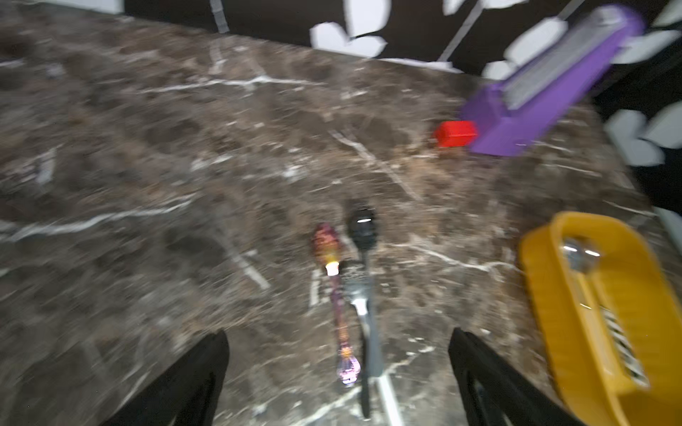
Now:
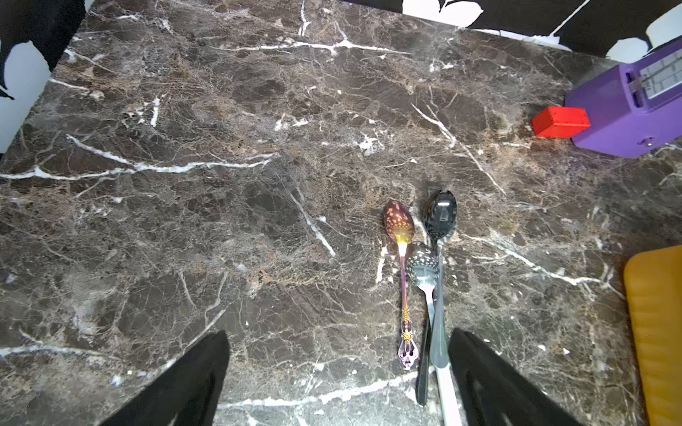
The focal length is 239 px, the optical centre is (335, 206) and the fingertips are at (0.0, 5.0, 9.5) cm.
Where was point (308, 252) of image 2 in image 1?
[238, 290]
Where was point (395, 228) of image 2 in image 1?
[324, 249]
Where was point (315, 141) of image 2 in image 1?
[238, 176]
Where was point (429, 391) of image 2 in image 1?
[373, 403]
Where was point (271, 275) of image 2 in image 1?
[198, 323]
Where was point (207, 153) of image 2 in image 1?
[115, 203]
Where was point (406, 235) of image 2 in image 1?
[335, 254]
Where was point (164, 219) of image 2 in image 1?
[64, 286]
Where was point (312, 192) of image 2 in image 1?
[238, 227]
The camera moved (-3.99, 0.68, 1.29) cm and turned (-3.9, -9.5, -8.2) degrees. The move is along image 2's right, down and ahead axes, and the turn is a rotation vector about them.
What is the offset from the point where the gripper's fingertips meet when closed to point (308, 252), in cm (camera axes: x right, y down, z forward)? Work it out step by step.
Match in image 1: (238, 290)
Lens distortion: small
Without the rotation = (238, 290) rotated by (3.9, 9.5, 8.2) degrees = (274, 257)
Disparity in x = 274 - 308 = -34 px
Pixels from centre = 274 - 335 = -61 px
Depth = (focal length * move right - pixels from centre * move ahead) / disparity = (239 * (-3.99) - (-61) * 1.29) / (-34) = (-953.61 - (-78.69)) / (-34) = -874.92 / (-34) = 25.7 cm
Right of the camera ~ -2.9 cm
Down from the camera ~ 4.6 cm
Offset = (right, down, depth) - fingertips = (-2.9, 4.6, 25.7) - (0.0, 5.0, 9.5) = (-2.9, -0.4, 16.2) cm
Between the fingers? no
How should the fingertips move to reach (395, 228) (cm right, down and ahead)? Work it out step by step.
Match in image 1: (324, 249)
Lens distortion: small
Without the rotation = (324, 249) rotated by (3.9, 9.5, 8.2) degrees = (359, 233)
Disparity in x = 359 - 395 = -36 px
Pixels from centre = 359 - 335 = 24 px
Depth = (focal length * move right - pixels from centre * move ahead) / disparity = (239 * (-3.99) - 24 * 1.29) / (-36) = (-953.61 - 30.96) / (-36) = -984.57 / (-36) = 27.3 cm
Right of the camera ~ 6.9 cm
Down from the camera ~ 2.3 cm
Offset = (right, down, depth) - fingertips = (6.9, 2.3, 27.3) - (0.0, 5.0, 9.5) = (6.9, -2.7, 17.8) cm
Between the fingers? no
